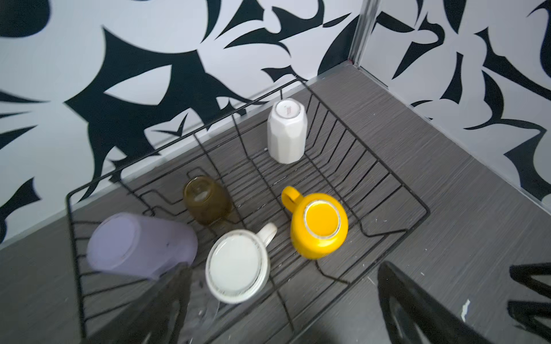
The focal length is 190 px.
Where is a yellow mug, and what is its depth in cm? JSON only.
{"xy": [320, 220], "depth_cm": 26.6}
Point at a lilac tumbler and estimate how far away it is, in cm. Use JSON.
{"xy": [136, 245], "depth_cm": 22.5}
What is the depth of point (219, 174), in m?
0.441
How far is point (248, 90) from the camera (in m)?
0.513
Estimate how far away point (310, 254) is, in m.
0.281
